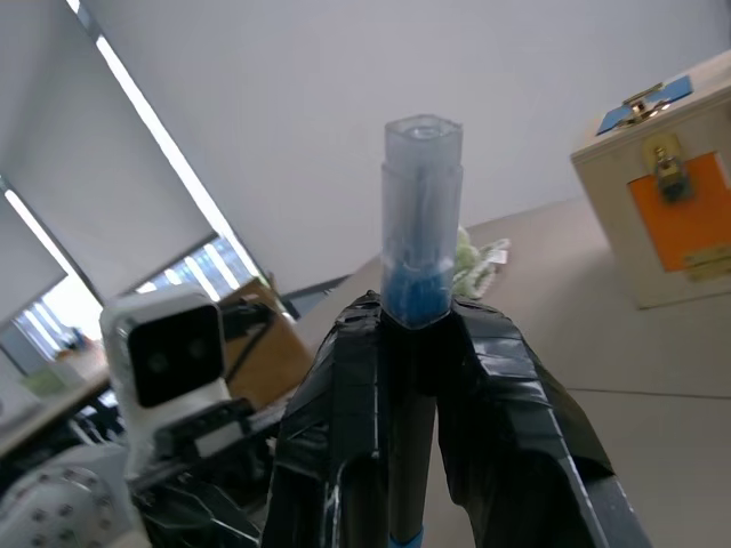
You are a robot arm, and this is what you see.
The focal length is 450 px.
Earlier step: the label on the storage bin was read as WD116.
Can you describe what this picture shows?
A gripper with black-wrapped fingers holds a translucent and blue plastic item above a pale tabletop, with a box to the right, a robot arm to the left and windows with blinds behind.
Find the depth of the point at (423, 216). Measure in inches. Leave out the unit.
2.7
How far from the camera would you say the surface at (402, 248) is, in inches? Leave out the unit.
2.8
Tell me: the surface at (241, 440) or the surface at (412, 242), which is nearer the camera?
surface at (412, 242)
closest to cam between the surface at (343, 333) and the surface at (599, 136)?
surface at (343, 333)
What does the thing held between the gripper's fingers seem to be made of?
Translucent plastic
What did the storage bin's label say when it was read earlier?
The storage bin's label said WD116.
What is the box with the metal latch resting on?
The box is on the pale tabletop.
